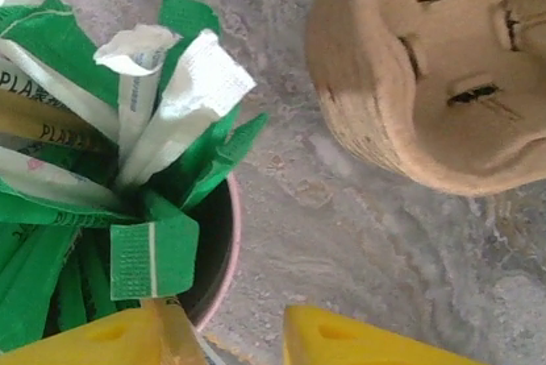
Measured from the camera, the pink cup @ (229, 243) is 15.9 cm away.
